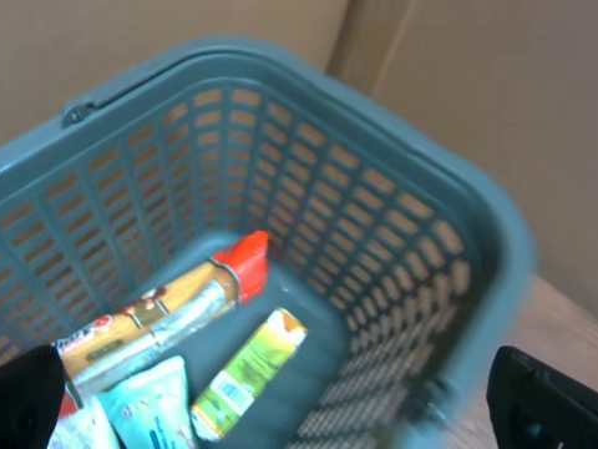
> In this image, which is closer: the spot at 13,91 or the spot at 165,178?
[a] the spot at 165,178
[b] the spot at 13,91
[b]
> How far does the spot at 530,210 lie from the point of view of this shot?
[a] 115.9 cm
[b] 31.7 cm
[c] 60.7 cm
[c]
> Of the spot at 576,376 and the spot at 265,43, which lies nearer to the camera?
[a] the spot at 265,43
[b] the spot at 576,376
[a]
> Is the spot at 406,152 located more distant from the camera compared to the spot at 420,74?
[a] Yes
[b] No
[b]
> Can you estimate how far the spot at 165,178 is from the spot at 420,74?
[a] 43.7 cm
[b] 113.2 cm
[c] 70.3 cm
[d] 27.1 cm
[a]
